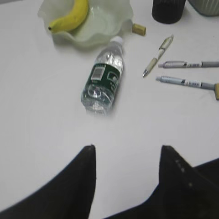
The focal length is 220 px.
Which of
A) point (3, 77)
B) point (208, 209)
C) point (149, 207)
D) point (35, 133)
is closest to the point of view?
point (208, 209)

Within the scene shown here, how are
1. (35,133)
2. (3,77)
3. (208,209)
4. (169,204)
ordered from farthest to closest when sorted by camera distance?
1. (3,77)
2. (35,133)
3. (169,204)
4. (208,209)

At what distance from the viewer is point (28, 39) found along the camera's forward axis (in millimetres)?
547

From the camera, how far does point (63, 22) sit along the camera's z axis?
0.490 m

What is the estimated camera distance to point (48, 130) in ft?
1.393

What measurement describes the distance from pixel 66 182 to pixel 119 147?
0.321m

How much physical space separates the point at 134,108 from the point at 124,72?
92 mm

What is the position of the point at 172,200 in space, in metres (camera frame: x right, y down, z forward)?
(0.026, 0.038, 0.095)

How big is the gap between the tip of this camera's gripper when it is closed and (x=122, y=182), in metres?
0.266

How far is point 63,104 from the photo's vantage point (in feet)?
1.481

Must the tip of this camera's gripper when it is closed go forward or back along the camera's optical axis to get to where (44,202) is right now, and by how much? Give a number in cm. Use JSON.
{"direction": "back", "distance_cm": 5.0}

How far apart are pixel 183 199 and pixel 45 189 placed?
48mm

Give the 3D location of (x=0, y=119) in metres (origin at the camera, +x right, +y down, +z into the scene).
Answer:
(-0.206, 0.019, 0.442)

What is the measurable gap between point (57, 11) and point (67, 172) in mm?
548

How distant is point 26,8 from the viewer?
23.85 inches

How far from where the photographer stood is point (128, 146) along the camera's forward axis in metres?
0.400

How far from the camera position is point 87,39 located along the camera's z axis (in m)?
0.477

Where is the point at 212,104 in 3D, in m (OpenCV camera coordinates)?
(0.203, -0.010, 0.432)

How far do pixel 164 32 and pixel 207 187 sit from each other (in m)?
0.518

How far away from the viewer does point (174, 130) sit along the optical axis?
0.410 meters

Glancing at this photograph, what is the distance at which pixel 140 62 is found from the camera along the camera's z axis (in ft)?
1.624

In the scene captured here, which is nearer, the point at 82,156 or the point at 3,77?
the point at 82,156

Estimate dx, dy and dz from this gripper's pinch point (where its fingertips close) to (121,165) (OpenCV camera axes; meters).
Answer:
(0.011, 0.068, 0.263)

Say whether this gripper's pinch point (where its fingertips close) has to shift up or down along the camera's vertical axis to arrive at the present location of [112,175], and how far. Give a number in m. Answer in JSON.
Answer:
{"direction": "down", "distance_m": 0.082}

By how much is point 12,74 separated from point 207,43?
0.445 metres

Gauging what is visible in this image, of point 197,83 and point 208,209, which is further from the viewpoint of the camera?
point 197,83
